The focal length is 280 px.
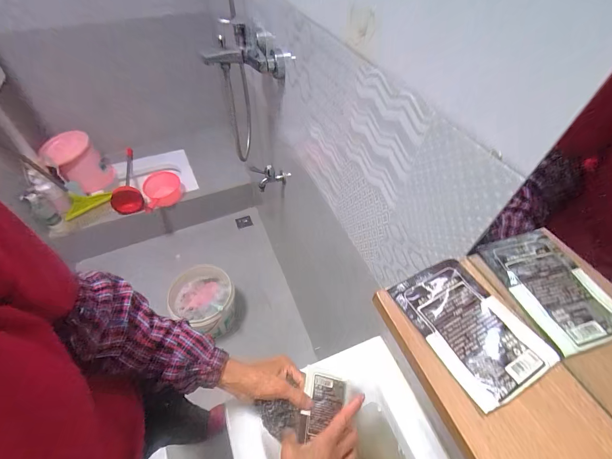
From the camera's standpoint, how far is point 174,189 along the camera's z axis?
1.533 metres

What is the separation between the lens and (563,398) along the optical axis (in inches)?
7.79

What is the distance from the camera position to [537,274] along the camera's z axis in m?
0.258

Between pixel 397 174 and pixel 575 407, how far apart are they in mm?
270

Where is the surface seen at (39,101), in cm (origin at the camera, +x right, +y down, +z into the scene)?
(-138.5, -66.6, 145.3)

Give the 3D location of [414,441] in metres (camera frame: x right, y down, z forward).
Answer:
(0.178, 0.348, 0.459)

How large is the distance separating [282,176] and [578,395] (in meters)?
0.812

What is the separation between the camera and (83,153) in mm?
1384

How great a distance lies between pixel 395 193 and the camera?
0.385 metres

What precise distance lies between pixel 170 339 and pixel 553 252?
1.505ft

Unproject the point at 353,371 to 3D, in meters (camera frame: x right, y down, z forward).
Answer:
(0.089, 0.264, 0.523)

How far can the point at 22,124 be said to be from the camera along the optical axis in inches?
52.35

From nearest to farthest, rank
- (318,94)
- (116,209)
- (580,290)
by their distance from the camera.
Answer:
1. (580,290)
2. (318,94)
3. (116,209)

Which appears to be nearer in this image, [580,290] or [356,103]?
[580,290]

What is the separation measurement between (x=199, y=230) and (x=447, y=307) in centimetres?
170.8

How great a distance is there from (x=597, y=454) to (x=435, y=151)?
260mm

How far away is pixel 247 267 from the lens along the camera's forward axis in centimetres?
171.2

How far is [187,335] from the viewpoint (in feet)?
1.283

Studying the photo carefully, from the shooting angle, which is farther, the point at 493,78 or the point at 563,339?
the point at 493,78

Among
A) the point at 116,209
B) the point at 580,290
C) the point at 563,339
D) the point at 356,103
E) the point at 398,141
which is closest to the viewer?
the point at 563,339

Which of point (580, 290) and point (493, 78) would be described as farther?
point (493, 78)

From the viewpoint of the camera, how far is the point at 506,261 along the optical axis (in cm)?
26.6

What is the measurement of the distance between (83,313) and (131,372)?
11.7 centimetres
